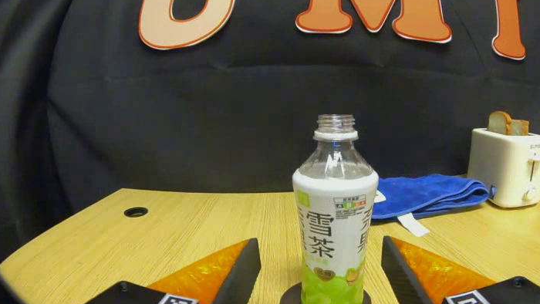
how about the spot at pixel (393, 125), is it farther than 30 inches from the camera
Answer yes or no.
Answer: No.
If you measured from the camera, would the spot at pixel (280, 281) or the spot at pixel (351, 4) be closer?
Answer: spot at pixel (280, 281)
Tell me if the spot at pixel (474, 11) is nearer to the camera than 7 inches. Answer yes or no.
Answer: No.
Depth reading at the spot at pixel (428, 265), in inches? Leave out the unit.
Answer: 3.7
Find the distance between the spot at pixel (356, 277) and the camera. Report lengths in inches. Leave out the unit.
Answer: 6.0
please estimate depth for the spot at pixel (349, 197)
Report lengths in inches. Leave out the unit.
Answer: 5.1
